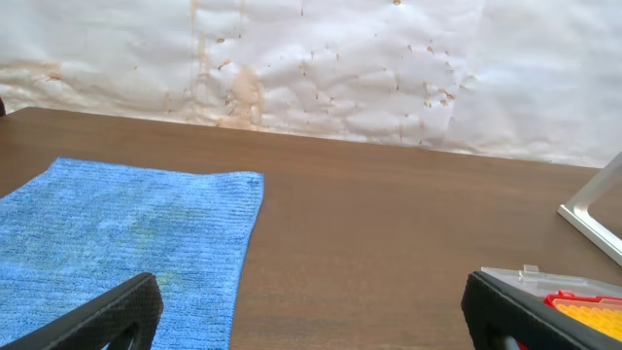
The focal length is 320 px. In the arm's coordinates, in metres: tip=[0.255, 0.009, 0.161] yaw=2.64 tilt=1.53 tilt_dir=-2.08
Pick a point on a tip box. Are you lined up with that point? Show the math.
Tip box: at (583, 306)
Spot straight below the gripper: below the image
Offset right in the image ≈ 0.226 m
Offset up in the image ≈ 0.110 m
Image right, in the arm's axes = (cos(yaw), sin(yaw)) = (cos(2.64), sin(2.64)) = (-0.877, 0.481)
Image up, in the arm's axes = (-sin(yaw), cos(yaw)) = (-0.481, -0.877)
Move = offset right × image right + offset up × image up = 0.226 × (-0.877, 0.481) + 0.110 × (-0.481, -0.877) = (-0.251, 0.012) m
Target = tip + move = (0.255, 0.009) + (-0.251, 0.012) = (0.004, 0.021) m
Length of the move = √((-0.251)² + 0.012²) = 0.251 m
Lined up (within 0.02 m)? 0.251 ≥ 0.02, so no
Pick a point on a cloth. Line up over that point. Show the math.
Cloth: at (116, 233)
Spot straight below the gripper: below the image
Offset right in the image ≈ -0.195 m
Offset up in the image ≈ 0.181 m
Image right, in the arm's axes = (cos(yaw), sin(yaw)) = (cos(2.64), sin(2.64)) = (-0.877, 0.481)
Image up, in the arm's axes = (-sin(yaw), cos(yaw)) = (-0.481, -0.877)
Move = offset right × image right + offset up × image up = -0.195 × (-0.877, 0.481) + 0.181 × (-0.481, -0.877) = (0.084, -0.253) m
Target = tip + move = (0.255, 0.009) + (0.084, -0.253) = (0.339, -0.244) m
Length of the move = √(0.084² + (-0.253)²) = 0.267 m
Lined up already (within 0.02 m)? 0.267 ≥ 0.02, so no
